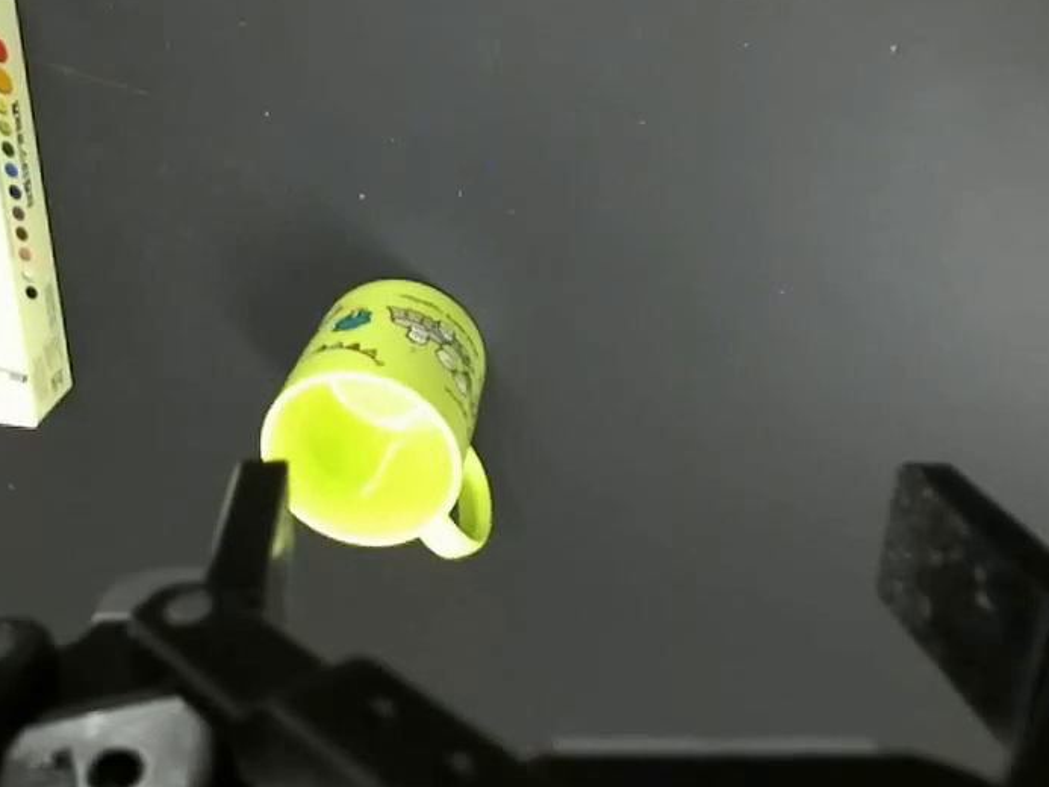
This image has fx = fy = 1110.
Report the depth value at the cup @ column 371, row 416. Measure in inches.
20.5 in
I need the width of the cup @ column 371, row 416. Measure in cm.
9.0 cm
